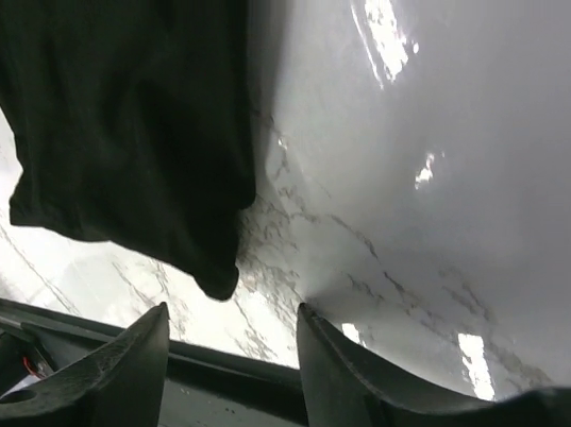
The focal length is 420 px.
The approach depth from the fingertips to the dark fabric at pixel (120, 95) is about 45 mm.
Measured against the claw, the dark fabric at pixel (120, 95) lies left.
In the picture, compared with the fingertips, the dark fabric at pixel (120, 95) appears higher.
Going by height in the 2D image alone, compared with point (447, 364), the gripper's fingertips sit higher.
